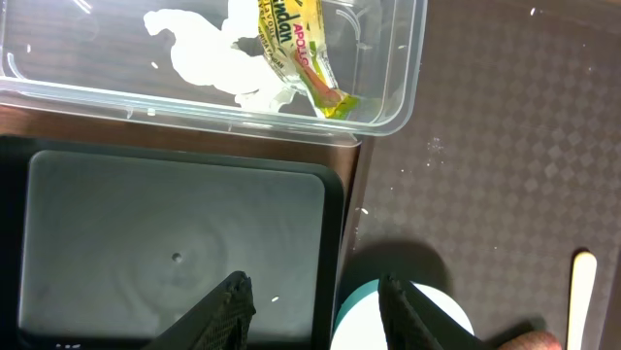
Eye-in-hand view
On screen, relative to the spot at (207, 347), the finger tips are higher.
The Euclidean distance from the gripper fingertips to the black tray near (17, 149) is 275 millimeters.
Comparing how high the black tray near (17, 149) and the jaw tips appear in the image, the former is higher.
